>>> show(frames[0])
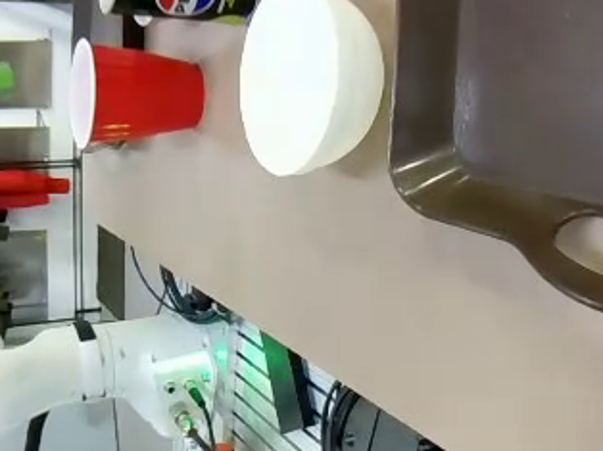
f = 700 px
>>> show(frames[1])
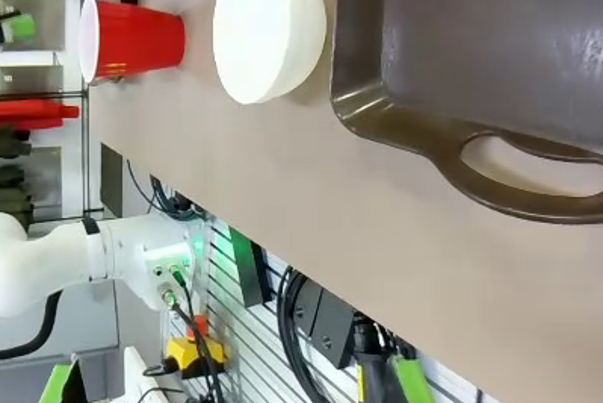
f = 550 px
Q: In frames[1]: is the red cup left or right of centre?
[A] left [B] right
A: [A]
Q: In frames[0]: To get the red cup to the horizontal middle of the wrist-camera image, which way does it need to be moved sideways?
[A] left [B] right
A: [B]
